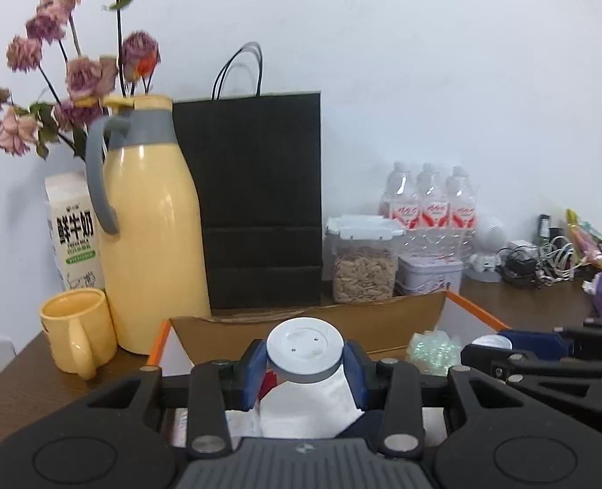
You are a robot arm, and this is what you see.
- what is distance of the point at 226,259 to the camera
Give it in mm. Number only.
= 496
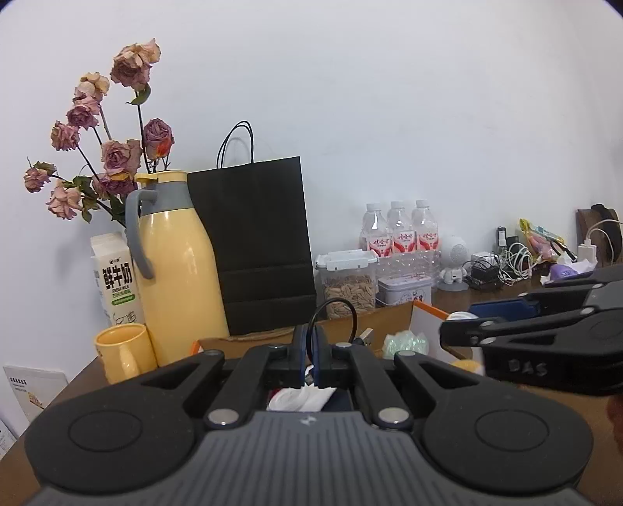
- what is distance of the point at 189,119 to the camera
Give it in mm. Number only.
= 584
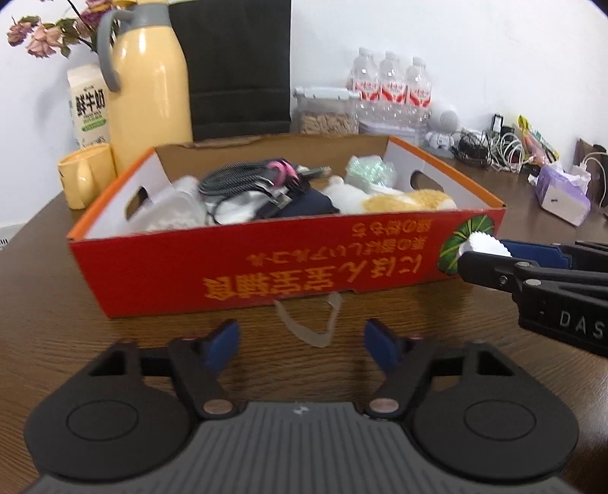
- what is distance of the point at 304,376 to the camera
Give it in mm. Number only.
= 152
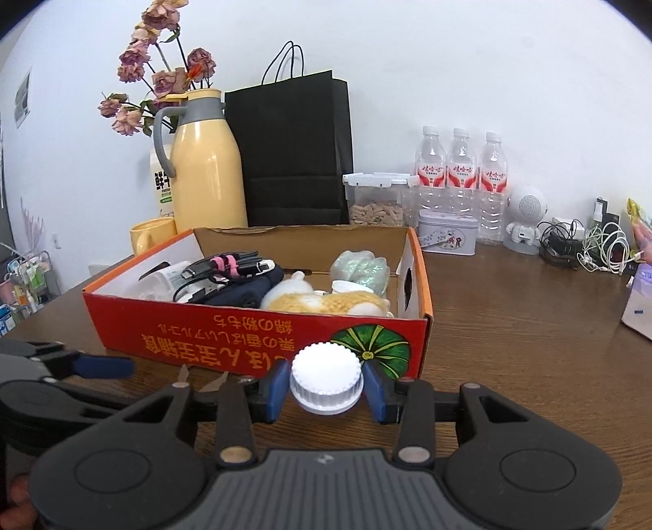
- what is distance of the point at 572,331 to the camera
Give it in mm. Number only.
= 260
